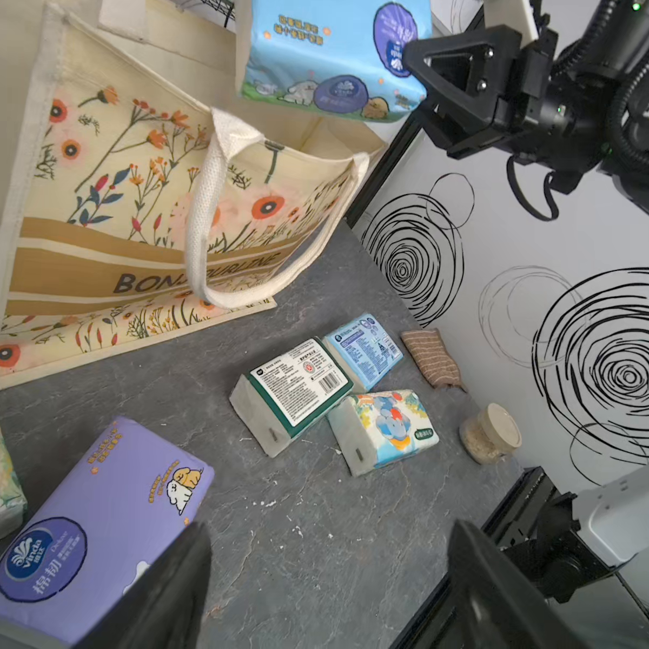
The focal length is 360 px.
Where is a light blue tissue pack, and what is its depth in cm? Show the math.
Pixel: (319, 52)
Endpoints: (238, 61), (402, 61)
Size in pixels = 402 - 238 = 164 px
Actual size ≈ 11.8 cm
Distance = focal length · actual size / size in pixels = 360 · 11.8 / 164 = 25.9 cm
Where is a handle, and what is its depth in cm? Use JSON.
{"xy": [233, 133], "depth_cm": 23.1}
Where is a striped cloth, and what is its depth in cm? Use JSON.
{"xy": [424, 343], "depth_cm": 76.7}
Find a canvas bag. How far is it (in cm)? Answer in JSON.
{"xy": [153, 212], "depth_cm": 27.5}
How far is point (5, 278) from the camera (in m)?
0.244
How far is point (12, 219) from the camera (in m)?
0.214
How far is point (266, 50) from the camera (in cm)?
23.8
